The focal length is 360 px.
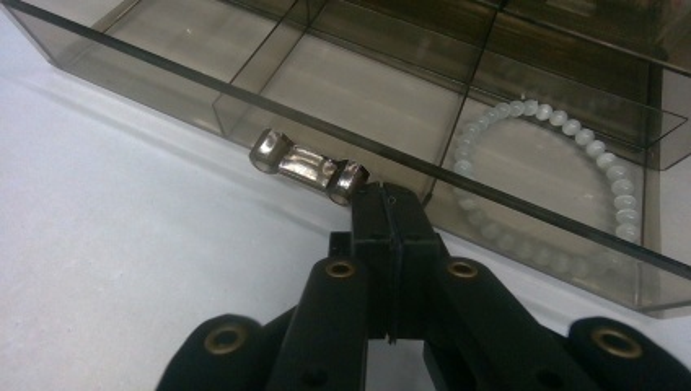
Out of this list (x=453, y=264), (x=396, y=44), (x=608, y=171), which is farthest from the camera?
(x=396, y=44)

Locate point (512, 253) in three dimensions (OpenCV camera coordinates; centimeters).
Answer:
(4.4, 1.5, 9.3)

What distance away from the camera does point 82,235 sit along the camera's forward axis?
0.106 metres

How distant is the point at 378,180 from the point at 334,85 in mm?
67

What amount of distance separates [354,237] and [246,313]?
0.047 meters

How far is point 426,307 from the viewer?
0.232ft

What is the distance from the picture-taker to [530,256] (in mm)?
91

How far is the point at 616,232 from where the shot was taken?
11.9 cm

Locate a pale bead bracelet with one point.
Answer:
[563,129]

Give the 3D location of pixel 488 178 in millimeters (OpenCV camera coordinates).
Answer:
(51, -6, 127)

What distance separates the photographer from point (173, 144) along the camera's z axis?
0.124 meters

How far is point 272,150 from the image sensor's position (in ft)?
0.298

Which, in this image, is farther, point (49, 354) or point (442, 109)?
point (442, 109)

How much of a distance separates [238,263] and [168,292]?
0.81 inches

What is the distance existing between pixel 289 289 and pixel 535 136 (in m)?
0.109

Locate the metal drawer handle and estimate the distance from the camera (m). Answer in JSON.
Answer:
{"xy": [305, 166], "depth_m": 0.092}

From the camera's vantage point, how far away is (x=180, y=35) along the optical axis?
150mm

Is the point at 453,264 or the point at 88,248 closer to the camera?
the point at 453,264

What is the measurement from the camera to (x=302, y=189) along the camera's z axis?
11.9cm
